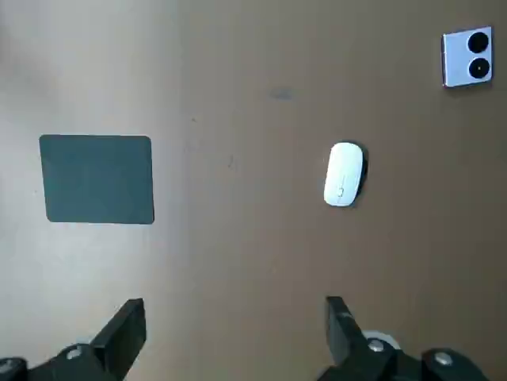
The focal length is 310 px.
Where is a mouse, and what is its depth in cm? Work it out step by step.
Position in the image: (344, 173)
Endpoints: (341, 206), (351, 142)
Span in the image = sqrt((351 - 341)^2 + (206 - 142)^2) = 65 px
Actual span ≈ 11.3 cm
Distance from the camera = focal length * actual span / span in the image = 310 * 11.3 / 65 = 53.9 cm
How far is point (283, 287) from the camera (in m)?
0.590
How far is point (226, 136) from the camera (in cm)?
54.6
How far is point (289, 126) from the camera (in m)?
0.539
